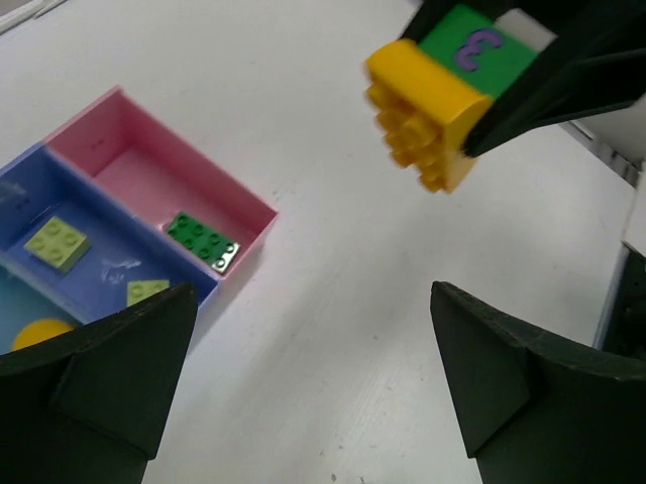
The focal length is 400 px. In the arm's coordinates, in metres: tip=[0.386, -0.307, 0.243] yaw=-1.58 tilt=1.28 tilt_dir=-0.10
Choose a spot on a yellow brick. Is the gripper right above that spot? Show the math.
Yellow brick: pixel (432, 89)
Going straight down, the gripper lands at: (248, 355)
Gap right in the image ≈ 0.016 m
Gap up in the image ≈ 0.039 m
Image right, in the arm's axes = (cos(yaw), sin(yaw)) = (cos(-1.58), sin(-1.58)) = (-0.009, -1.000)
Image up, in the arm's axes = (-sin(yaw), cos(yaw)) = (1.000, -0.009)
Move = gap right · image right + gap up · image up = 0.016 · (-0.009, -1.000) + 0.039 · (1.000, -0.009) = (0.039, -0.016) m
Target = tip + move = (0.386, -0.307) + (0.039, -0.016) = (0.425, -0.323) m
Length of the move = √(0.039² + (-0.016)²) = 0.042 m
Lined up (within 0.02 m)? 0.042 ≥ 0.02, so no
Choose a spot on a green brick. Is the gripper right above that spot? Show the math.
Green brick: pixel (203, 241)
Going straight down, the gripper lands at: (248, 355)
Gap right in the image ≈ -0.049 m
Gap up in the image ≈ 0.097 m
Image right, in the arm's axes = (cos(yaw), sin(yaw)) = (cos(-1.58), sin(-1.58)) = (-0.009, -1.000)
Image up, in the arm's axes = (-sin(yaw), cos(yaw)) = (1.000, -0.009)
Move = gap right · image right + gap up · image up = -0.049 · (-0.009, -1.000) + 0.097 · (1.000, -0.009) = (0.097, 0.048) m
Target = tip + move = (0.386, -0.307) + (0.097, 0.048) = (0.483, -0.259) m
Length of the move = √(0.097² + 0.048²) = 0.108 m
Lined up (within 0.02 m)? 0.108 ≥ 0.02, so no
